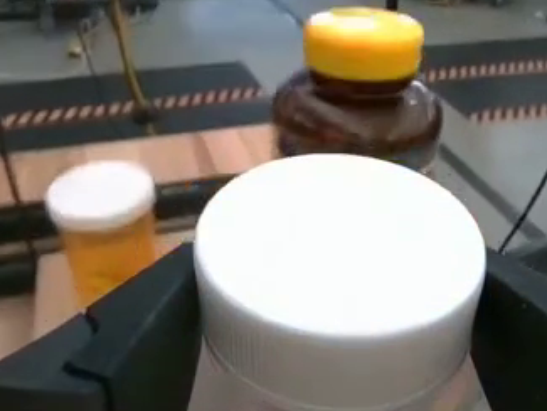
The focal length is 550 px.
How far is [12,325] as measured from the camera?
0.320 meters

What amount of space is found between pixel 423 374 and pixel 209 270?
0.119 ft

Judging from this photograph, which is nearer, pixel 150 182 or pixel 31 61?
pixel 150 182

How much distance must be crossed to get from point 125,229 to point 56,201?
0.031 meters

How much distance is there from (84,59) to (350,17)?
301.7 centimetres

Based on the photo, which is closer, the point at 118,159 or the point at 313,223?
the point at 313,223

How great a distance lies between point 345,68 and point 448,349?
138 millimetres

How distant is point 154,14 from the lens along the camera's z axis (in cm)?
365.7

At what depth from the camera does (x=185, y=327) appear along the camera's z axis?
89mm

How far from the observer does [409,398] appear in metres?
0.086

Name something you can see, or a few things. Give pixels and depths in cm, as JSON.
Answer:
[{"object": "cap", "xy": [254, 368], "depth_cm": 8.5}, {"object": "amber yellow-capped bottle", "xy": [361, 91], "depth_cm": 20.6}, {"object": "white-capped medicine bottle", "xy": [339, 260], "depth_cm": 8.8}]

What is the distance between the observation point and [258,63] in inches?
114.00

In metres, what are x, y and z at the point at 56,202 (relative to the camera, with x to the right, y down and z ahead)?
(-0.090, -0.001, 0.228)

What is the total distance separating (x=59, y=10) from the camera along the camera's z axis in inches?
141.41

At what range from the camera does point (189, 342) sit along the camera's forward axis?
0.301 ft

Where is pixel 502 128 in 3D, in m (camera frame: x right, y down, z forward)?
(0.992, -0.333, 2.320)

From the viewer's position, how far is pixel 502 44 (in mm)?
3223
